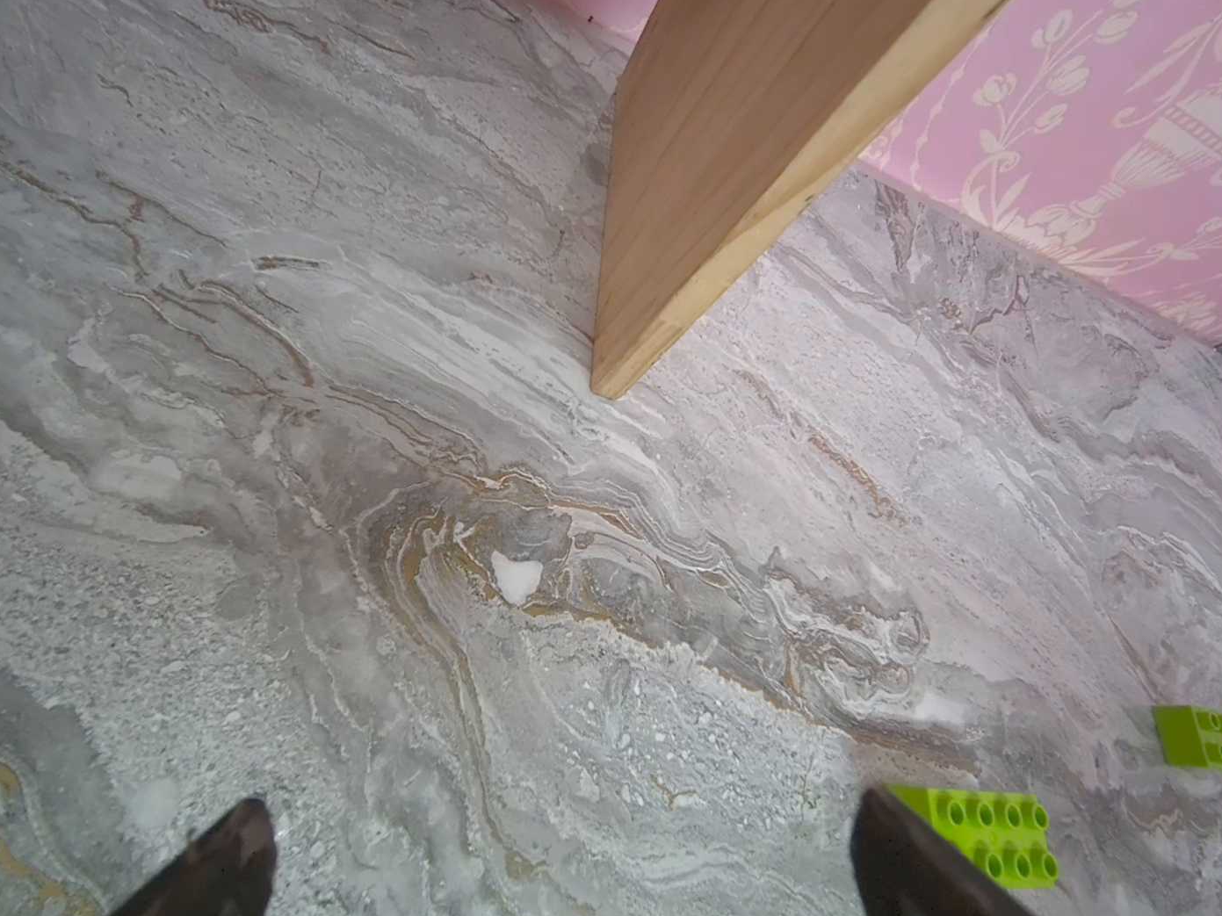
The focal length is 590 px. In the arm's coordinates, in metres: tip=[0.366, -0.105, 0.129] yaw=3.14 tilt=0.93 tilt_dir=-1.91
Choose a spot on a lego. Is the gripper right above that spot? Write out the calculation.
Lego: at (991, 822)
Where the gripper would land: (421, 780)
Gap right in the image ~ 0.212 m
Gap up in the image ~ -0.017 m
Image right, in the arm's axes = (cos(yaw), sin(yaw)) = (cos(3.14), sin(3.14)) = (-1.000, 0.002)
Image up, in the arm's axes = (-sin(yaw), cos(yaw)) = (-0.002, -1.000)
Move = gap right * image right + gap up * image up = 0.212 * (-1.000, 0.002) + (-0.017) * (-0.002, -1.000) = (-0.212, 0.017) m
Goal = tip + move = (0.366, -0.105) + (-0.212, 0.017) = (0.154, -0.088) m
Distance to move = sqrt((-0.212)**2 + 0.017**2) = 0.213 m
Lined up (within 0.02 m)? 0.213 >= 0.02, so no
